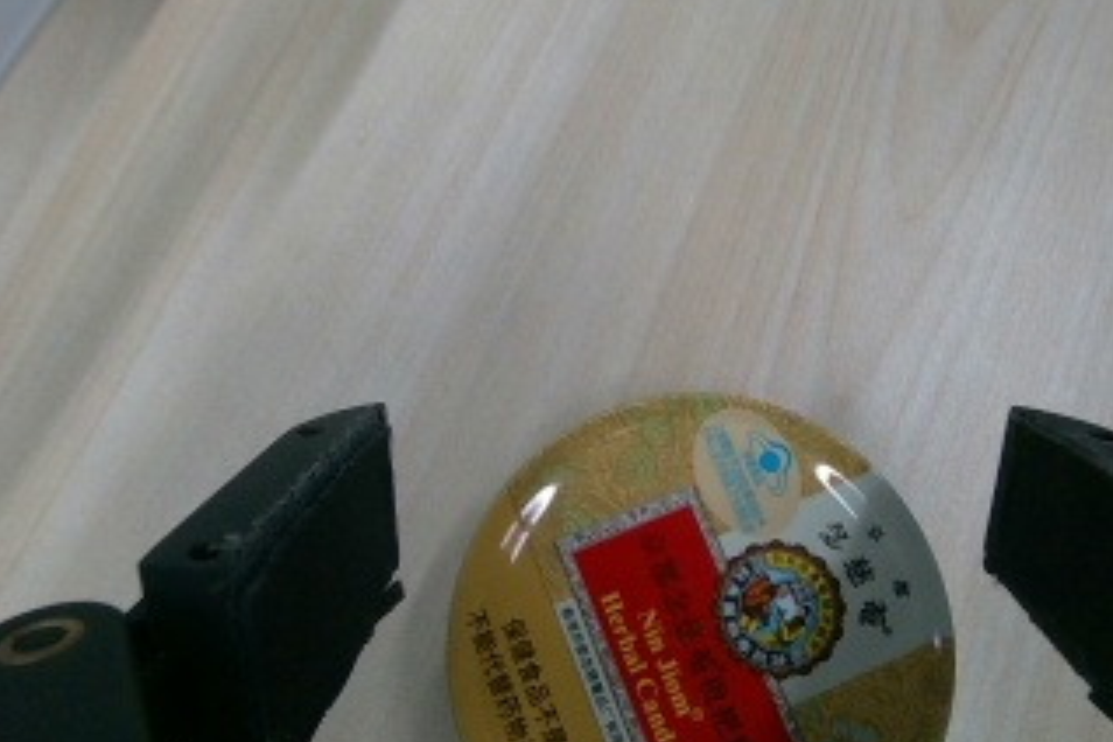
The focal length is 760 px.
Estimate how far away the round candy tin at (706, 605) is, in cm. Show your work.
Actual span ≈ 6.9 cm
Endpoints: (453, 605), (946, 605)
Span in pixels = 946 − 453 = 493 px
Depth = focal length × actual span ÷ span in pixels = 760 × 6.9 ÷ 493 = 10.6 cm
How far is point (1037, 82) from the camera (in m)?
0.154
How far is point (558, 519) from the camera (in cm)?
10.7
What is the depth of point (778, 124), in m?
0.150
